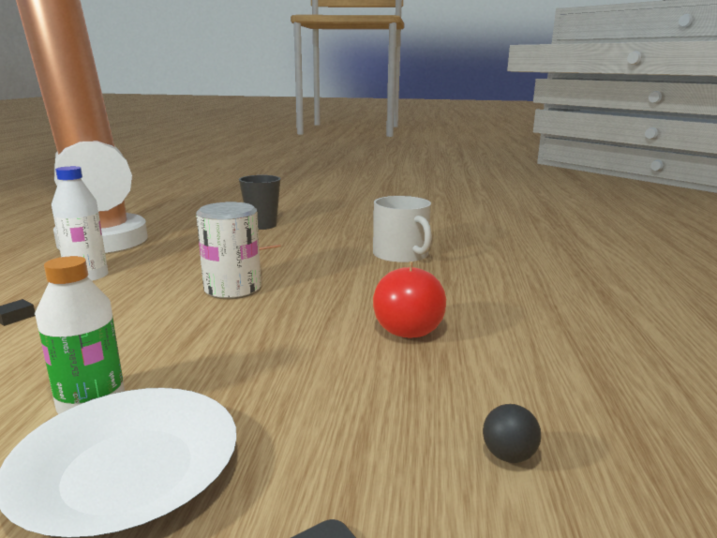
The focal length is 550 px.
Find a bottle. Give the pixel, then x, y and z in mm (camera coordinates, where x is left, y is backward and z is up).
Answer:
(79, 221), at (365, -723, 62)

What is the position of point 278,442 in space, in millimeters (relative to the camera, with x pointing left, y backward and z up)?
(63, -435, -137)

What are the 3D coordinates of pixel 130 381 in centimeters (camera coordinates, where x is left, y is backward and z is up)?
(21.4, -51.8, -10.5)

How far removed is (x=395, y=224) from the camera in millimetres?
816

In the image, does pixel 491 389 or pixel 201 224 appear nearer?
pixel 491 389

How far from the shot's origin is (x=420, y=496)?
382 millimetres

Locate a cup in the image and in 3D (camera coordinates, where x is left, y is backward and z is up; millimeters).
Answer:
(261,198), at (169, -963, 124)

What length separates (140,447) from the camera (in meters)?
0.42

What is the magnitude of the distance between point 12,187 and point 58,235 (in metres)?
0.71

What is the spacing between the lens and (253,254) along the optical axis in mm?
694

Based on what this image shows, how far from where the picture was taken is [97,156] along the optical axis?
81.6 centimetres

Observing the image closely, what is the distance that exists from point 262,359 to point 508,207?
0.76m

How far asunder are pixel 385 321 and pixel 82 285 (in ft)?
0.94

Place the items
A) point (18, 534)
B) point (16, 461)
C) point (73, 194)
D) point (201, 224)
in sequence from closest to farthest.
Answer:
1. point (18, 534)
2. point (16, 461)
3. point (201, 224)
4. point (73, 194)

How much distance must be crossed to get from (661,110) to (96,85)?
1.20 metres

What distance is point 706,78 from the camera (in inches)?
50.45

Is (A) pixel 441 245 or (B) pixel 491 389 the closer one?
(B) pixel 491 389

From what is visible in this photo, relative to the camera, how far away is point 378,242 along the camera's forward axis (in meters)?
0.84

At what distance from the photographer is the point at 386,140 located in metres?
2.17

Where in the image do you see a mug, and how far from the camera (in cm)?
(401,228), 81.6 cm

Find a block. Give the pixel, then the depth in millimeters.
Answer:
[13,312], 628 millimeters
